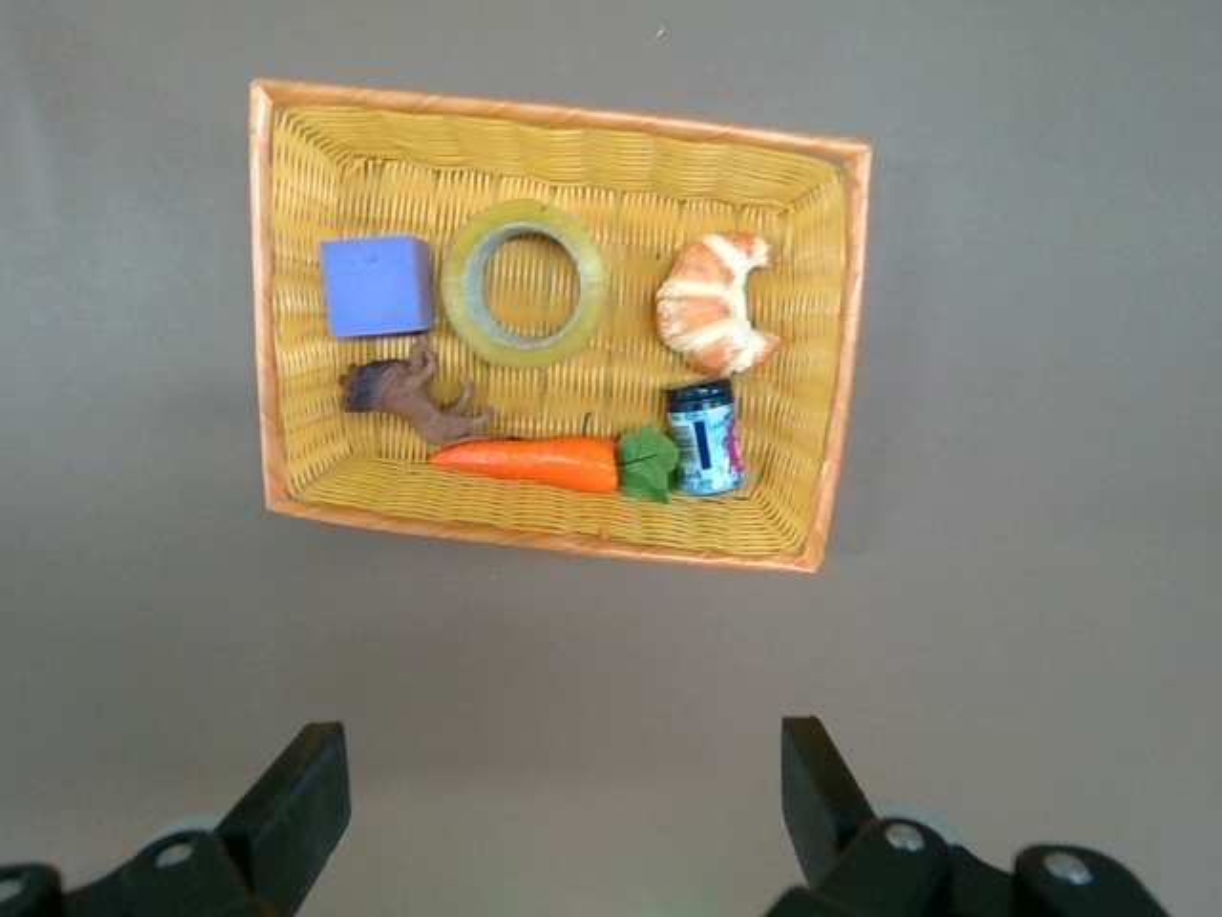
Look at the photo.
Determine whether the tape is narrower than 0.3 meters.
yes

